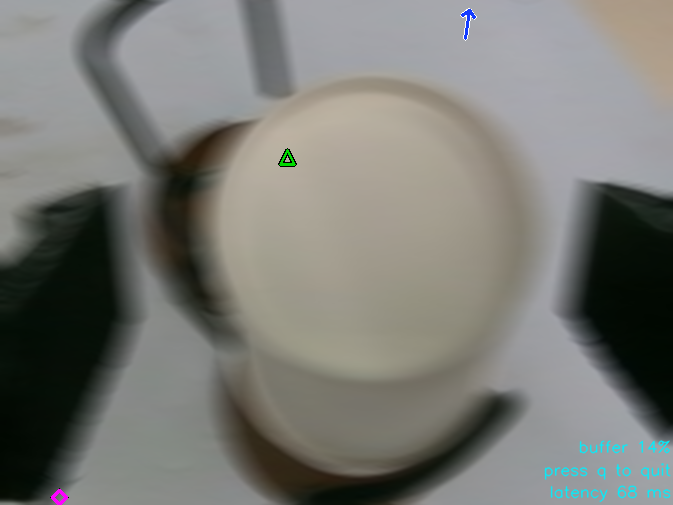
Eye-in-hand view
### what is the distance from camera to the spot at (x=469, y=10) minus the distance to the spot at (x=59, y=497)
~95 mm

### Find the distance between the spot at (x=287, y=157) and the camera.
~124 mm

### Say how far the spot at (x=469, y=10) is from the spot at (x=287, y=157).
~293 mm

